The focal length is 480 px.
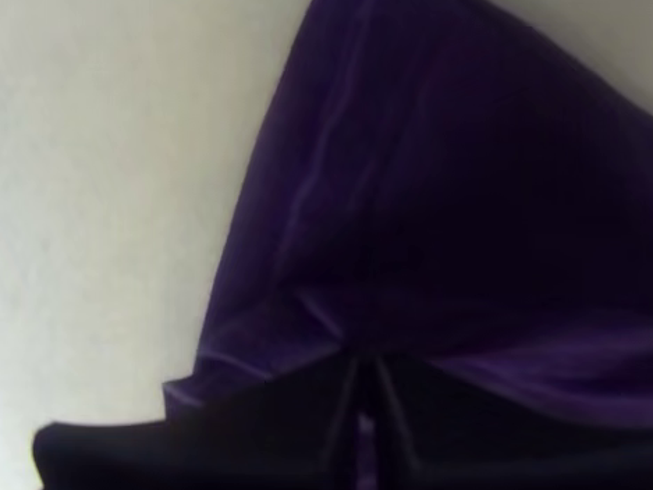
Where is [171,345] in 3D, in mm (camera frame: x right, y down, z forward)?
(-45, 29, 132)

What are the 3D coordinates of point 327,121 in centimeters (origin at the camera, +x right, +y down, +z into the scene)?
(0.0, -3.3, 12.4)

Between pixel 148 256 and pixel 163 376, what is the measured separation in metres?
0.04

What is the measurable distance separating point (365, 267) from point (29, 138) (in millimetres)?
101

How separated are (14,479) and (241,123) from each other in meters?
0.14

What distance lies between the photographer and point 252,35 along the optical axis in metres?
0.12

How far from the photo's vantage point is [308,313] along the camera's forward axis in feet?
0.44

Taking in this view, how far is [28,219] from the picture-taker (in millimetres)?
110

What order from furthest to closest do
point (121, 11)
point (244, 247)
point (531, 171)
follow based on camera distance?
point (531, 171) > point (244, 247) > point (121, 11)

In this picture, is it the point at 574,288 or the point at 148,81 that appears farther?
the point at 574,288

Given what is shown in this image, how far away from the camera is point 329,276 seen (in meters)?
0.14

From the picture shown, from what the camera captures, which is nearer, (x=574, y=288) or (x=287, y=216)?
(x=287, y=216)

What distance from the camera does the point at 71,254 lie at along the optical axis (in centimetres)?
11.6

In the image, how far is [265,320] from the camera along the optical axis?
132 mm

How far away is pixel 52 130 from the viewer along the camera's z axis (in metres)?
0.11

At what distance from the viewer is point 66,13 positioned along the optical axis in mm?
100
